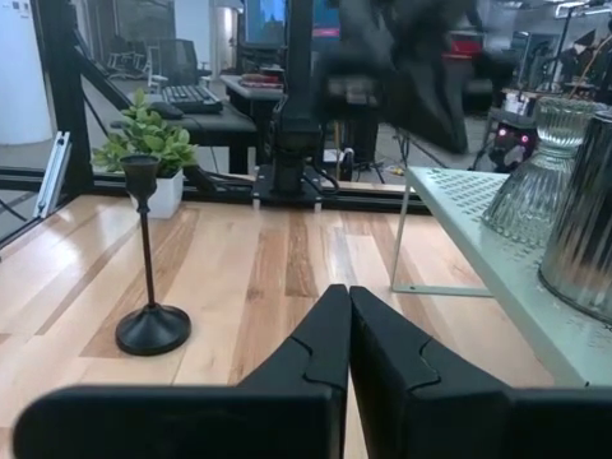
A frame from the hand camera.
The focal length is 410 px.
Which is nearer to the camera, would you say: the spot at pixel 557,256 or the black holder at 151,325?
spot at pixel 557,256
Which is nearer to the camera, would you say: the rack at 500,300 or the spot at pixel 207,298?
rack at 500,300
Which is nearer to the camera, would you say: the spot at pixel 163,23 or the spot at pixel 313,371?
spot at pixel 313,371
